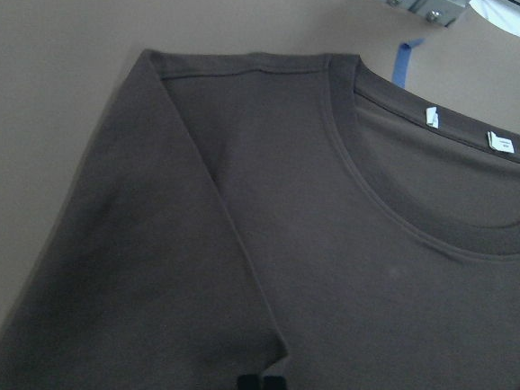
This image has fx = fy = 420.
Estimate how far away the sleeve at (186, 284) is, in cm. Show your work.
Physical size ~ 12.2 cm
Edge pixels: (59, 221), (277, 329)
Size in the image = sqrt((277 - 59)**2 + (329 - 221)**2) = 243 px
Depth = focal length * physical size / size in the image = 420 * 12.2 / 243 = 21.1 cm
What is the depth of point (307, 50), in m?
0.28
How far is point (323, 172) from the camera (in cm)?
25.3
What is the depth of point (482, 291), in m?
0.25
